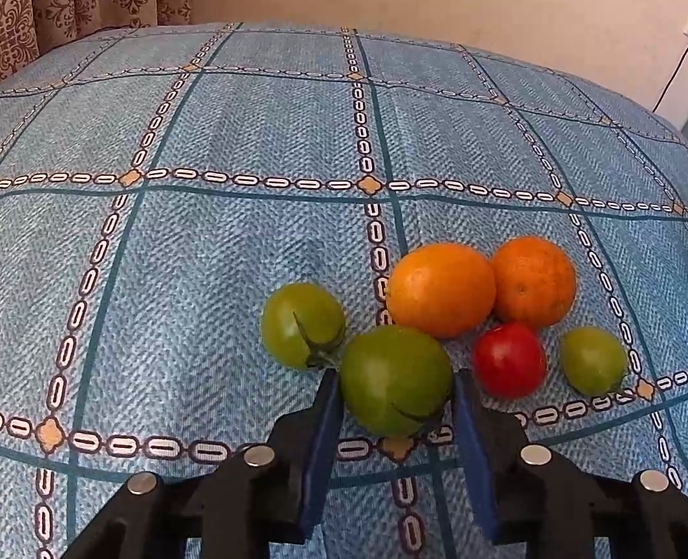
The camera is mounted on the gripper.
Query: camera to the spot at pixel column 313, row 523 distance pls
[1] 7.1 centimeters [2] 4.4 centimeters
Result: 1
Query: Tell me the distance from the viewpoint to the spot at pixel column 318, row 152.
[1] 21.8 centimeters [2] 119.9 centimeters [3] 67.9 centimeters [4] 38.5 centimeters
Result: 1
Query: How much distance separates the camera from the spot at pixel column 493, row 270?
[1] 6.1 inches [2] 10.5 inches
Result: 1
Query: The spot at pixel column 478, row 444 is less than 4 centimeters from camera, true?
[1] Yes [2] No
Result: 2
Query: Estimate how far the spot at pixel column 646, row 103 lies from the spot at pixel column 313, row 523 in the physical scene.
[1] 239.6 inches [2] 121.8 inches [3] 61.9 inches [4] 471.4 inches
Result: 3
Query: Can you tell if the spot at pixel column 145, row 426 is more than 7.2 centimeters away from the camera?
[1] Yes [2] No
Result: 1
